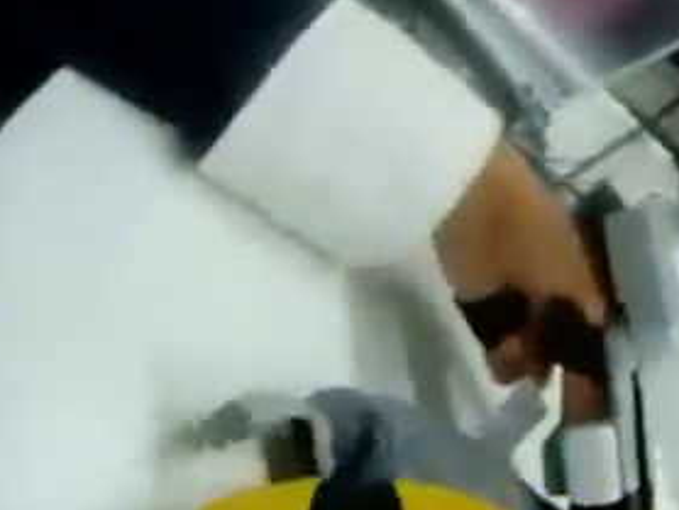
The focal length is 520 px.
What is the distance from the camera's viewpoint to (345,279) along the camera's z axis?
0.748 feet

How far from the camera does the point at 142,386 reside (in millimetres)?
114

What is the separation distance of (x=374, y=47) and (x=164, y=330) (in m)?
0.120

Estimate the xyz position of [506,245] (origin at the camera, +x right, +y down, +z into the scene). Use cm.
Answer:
(6.9, -0.4, 20.6)

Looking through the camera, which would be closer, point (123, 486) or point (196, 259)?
point (123, 486)

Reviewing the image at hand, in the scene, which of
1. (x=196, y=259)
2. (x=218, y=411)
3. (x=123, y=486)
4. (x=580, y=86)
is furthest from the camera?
(x=580, y=86)

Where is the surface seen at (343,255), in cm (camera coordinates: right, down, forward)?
(0.2, 0.0, 20.9)

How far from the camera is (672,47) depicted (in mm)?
422

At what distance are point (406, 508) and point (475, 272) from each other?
5.59 inches

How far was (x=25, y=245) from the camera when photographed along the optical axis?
0.351 ft

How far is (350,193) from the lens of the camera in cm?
18.3

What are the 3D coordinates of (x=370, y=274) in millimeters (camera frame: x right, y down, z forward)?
(15, 9, 251)

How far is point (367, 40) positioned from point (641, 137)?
4.620 m

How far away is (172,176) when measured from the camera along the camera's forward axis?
169mm

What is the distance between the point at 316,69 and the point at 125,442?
0.128 meters

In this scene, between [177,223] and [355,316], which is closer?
[177,223]

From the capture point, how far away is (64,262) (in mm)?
114

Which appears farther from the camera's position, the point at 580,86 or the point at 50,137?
the point at 580,86

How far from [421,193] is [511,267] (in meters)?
0.054

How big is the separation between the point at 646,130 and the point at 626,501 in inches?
183.45

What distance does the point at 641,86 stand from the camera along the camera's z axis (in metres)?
4.103

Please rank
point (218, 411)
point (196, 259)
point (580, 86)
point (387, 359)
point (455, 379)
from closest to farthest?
point (218, 411) < point (196, 259) < point (387, 359) < point (455, 379) < point (580, 86)

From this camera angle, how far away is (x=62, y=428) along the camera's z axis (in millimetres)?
91
